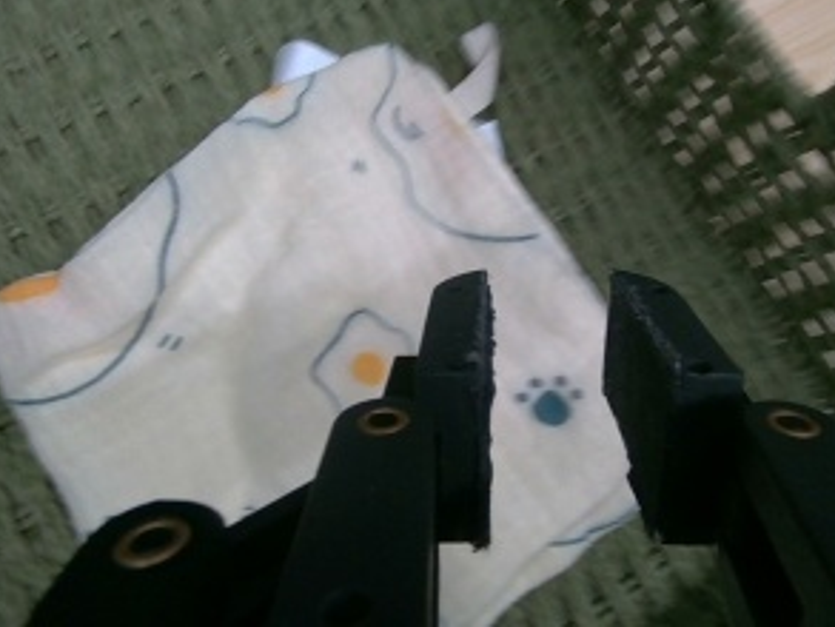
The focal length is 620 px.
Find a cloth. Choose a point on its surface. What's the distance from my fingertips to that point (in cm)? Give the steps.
Where the fingertips would meet: pixel (552, 320), depth: about 11.2 cm
Cloth: pixel (186, 351), depth: about 16.4 cm
Forward = object depth - fingertip depth = 16.4 - 11.2 = 5.2 cm
Right of the fingertips: about -9.3 cm
Down from the fingertips: about 1.2 cm
Total distance = sqrt(forward^2 + right^2 + down^2) = sqrt(5.2^2 + (-9.3)^2 + 1.2^2) = 10.7 cm
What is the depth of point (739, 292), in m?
0.209
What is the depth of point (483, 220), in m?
0.182
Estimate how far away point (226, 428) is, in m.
0.167
